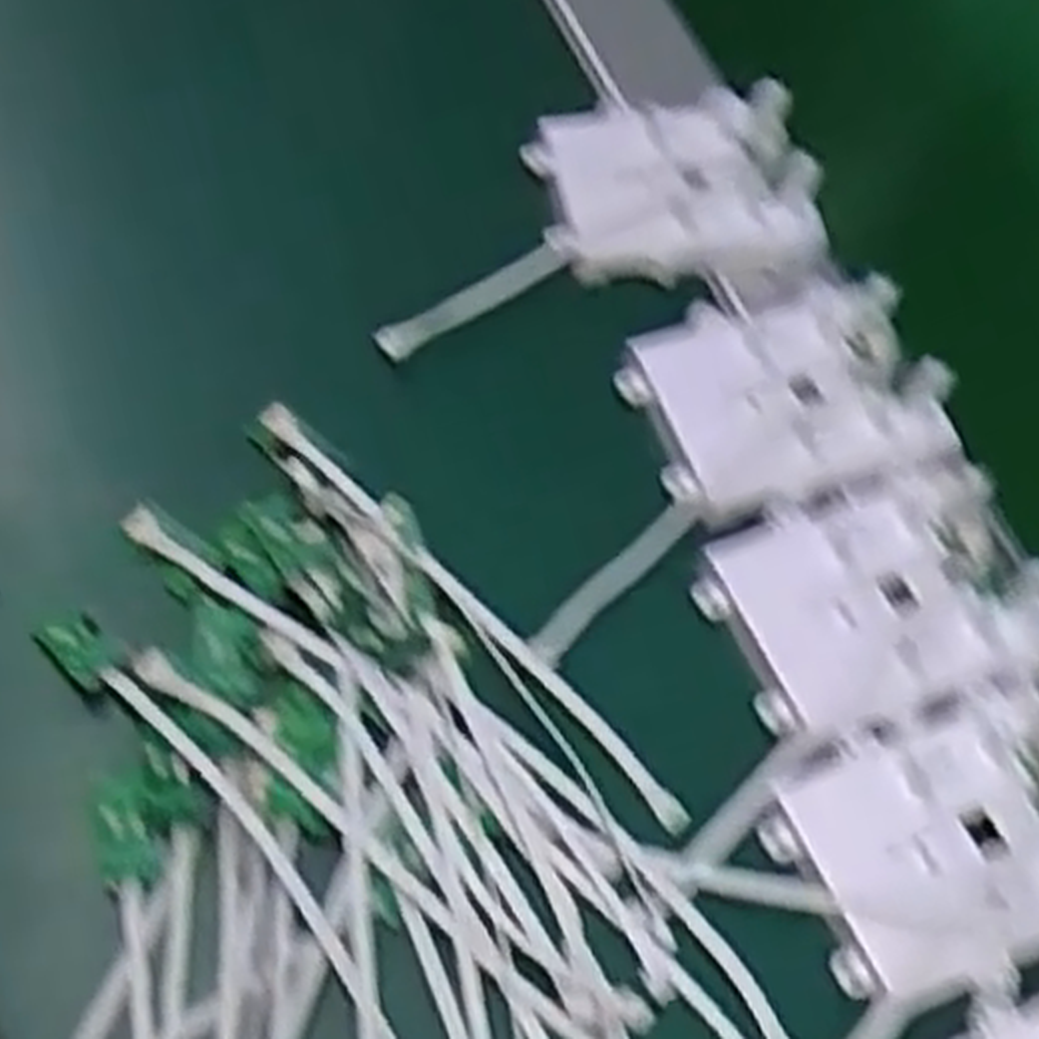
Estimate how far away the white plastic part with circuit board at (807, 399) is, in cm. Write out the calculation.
Endpoints: (662, 473), (952, 379)
Real size: about 9.2 cm
Size in pixels = sqrt((952 - 662)^2 + (473 - 379)^2) = 305 px
Focal length: about 1450 px
Depth = focal length * real size / size in pixels = 1450 * 9.2 / 305 = 43.7 cm
